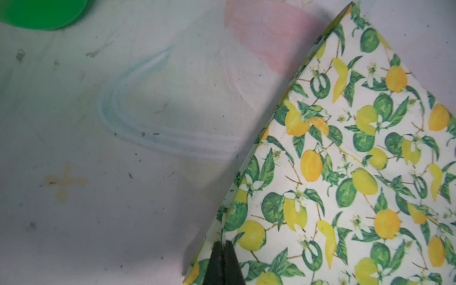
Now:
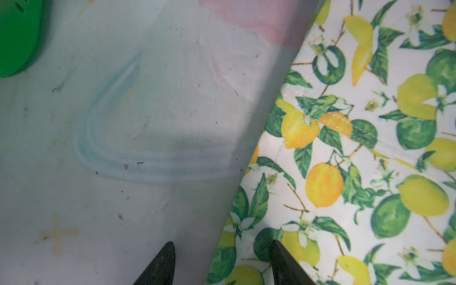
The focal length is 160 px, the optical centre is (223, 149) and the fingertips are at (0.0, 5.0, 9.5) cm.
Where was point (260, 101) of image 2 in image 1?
[258, 108]
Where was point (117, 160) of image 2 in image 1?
[136, 127]
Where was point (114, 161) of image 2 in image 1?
[133, 128]
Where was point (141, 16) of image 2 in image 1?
[177, 20]
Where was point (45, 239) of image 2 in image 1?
[51, 184]
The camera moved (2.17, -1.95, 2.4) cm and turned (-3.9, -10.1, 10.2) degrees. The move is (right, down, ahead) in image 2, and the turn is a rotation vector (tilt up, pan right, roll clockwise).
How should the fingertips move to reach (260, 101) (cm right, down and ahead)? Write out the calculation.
Same point in image 1: (258, 108)
Lens distortion: small
Corrected for the turn = (258, 108) rotated by (3.9, 10.1, -10.2) degrees = (280, 85)
Shift in x = 280 - 260 = 20 px
Pixels from centre = 280 - 223 = 57 px
Depth = (focal length * move right - pixels from centre * move ahead) / shift = (160 * 2.17 - 57 * 2.4) / 20 = (347.2 - 136.8) / 20 = 210.4 / 20 = 10.5 cm
Right of the camera ~ 2.4 cm
Down from the camera ~ -3.0 cm
From the fingertips = (right, down, depth) - fingertips = (2.4, -3.0, 10.5) - (0.0, 5.0, 9.5) = (2.4, -8.0, 1.0) cm
Would the fingertips close on that exact spot? no
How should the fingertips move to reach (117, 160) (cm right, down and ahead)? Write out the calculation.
Same point in image 1: (136, 127)
Lens distortion: small
Corrected for the turn = (136, 127) rotated by (3.9, 10.1, -10.2) degrees = (166, 130)
Shift in x = 166 - 117 = 49 px
Pixels from centre = 166 - 223 = -57 px
Depth = (focal length * move right - pixels from centre * move ahead) / shift = (160 * 2.17 - (-57) * 2.4) / 49 = (347.2 - (-136.8)) / 49 = 484 / 49 = 9.9 cm
Right of the camera = (x - centre x) * depth / focal length = (117 - 223) * 9.9 / 160 = -6.6 cm
Down from the camera = (y - centre y) * depth / focal length = (160 - 149) * 9.9 / 160 = 0.7 cm
From the fingertips = (right, down, depth) - fingertips = (-6.6, 0.7, 9.9) - (0.0, 5.0, 9.5) = (-6.6, -4.3, 0.4) cm
Would the fingertips close on that exact spot? no
